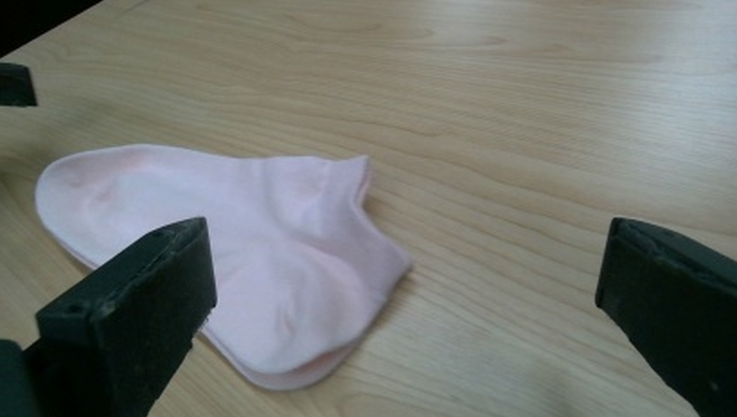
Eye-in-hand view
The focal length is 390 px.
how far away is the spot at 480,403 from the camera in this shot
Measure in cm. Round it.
About 12 centimetres.
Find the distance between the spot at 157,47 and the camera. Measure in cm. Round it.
Close to 34 centimetres.
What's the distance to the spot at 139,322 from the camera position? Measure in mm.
Roughly 64 millimetres.
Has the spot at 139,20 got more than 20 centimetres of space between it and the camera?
Yes.
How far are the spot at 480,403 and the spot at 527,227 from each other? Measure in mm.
Estimated: 70 millimetres.
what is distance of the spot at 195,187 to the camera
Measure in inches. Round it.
Estimated at 8 inches.
